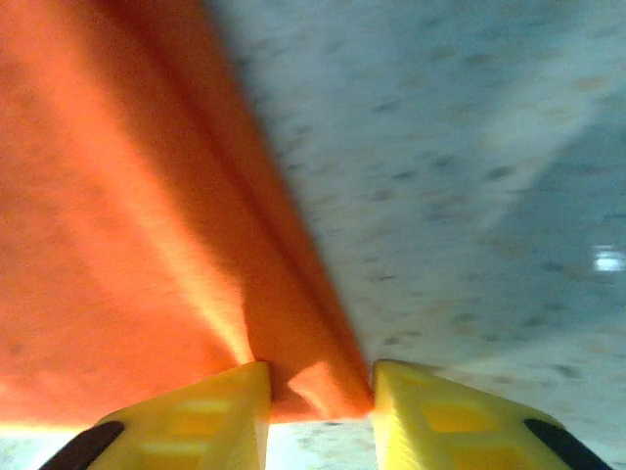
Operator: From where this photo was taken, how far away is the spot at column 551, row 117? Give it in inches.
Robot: About 2.3 in.
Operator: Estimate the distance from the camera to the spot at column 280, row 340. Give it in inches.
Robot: About 3.6 in.
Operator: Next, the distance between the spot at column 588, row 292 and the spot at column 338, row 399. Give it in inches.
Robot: About 2.3 in.
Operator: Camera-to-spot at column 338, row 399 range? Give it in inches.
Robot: About 3.8 in.
